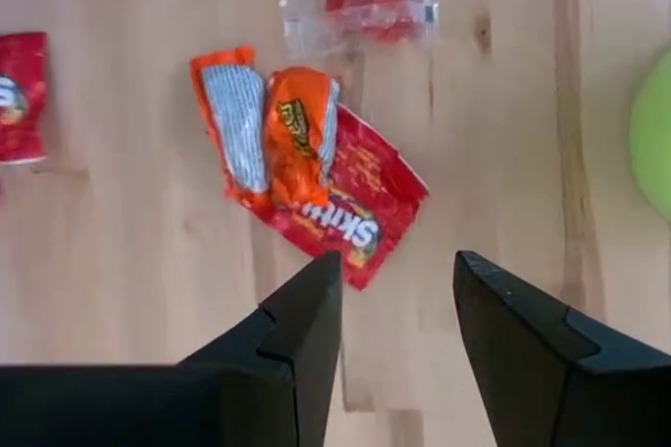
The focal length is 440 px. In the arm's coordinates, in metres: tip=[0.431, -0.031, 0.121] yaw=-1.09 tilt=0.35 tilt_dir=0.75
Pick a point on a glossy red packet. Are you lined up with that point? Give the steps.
Glossy red packet: at (357, 226)
Going straight down, the gripper lands at: (411, 231)
Error right in the picture ≈ -0.027 m
Error up in the picture ≈ 0.003 m
Picture right, in the arm's axes = (cos(yaw), sin(yaw)) = (cos(-1.09), sin(-1.09)) = (0.462, -0.887)
Picture up, in the arm's axes = (-sin(yaw), cos(yaw)) = (0.887, 0.462)
Move = error right × picture right + error up × picture up = -0.027 × (0.462, -0.887) + 0.003 × (0.887, 0.462) = (-0.010, 0.025) m
Goal = tip + move = (0.431, -0.031) + (-0.010, 0.025) = (0.421, -0.006) m
Distance to move = √((-0.010)² + 0.025²) = 0.027 m
Lined up (within 0.02 m)? 0.027 ≥ 0.02, so no
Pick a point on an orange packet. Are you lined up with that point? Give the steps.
Orange packet: at (303, 89)
Going straight down, the gripper lands at: (411, 231)
Error right in the picture ≈ -0.052 m
Error up in the picture ≈ 0.070 m
Picture right, in the arm's axes = (cos(yaw), sin(yaw)) = (cos(-1.09), sin(-1.09)) = (0.462, -0.887)
Picture up, in the arm's axes = (-sin(yaw), cos(yaw)) = (0.887, 0.462)
Move = error right × picture right + error up × picture up = -0.052 × (0.462, -0.887) + 0.070 × (0.887, 0.462) = (0.038, 0.078) m
Goal = tip + move = (0.431, -0.031) + (0.038, 0.078) = (0.469, 0.047) m
Distance to move = √(0.038² + 0.078²) = 0.087 m
Lined up (within 0.02 m)? 0.087 ≥ 0.02, so no
